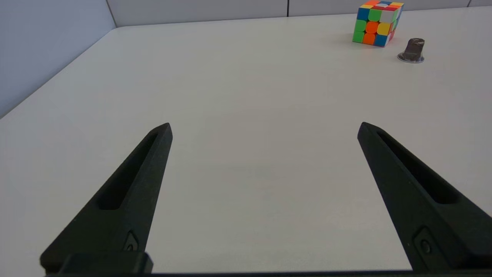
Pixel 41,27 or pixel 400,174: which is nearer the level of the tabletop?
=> Pixel 41,27 is lower.
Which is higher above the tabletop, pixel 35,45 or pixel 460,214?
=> Pixel 460,214 is higher.
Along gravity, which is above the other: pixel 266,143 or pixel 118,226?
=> It's pixel 118,226.
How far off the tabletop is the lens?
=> The camera is at 17.2 cm.
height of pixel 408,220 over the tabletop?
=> Its height is 9.4 cm.
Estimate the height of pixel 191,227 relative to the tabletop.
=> It's 0.0 cm up.
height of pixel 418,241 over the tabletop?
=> Its height is 9.4 cm.
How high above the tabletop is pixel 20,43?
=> Its height is 5.8 cm.
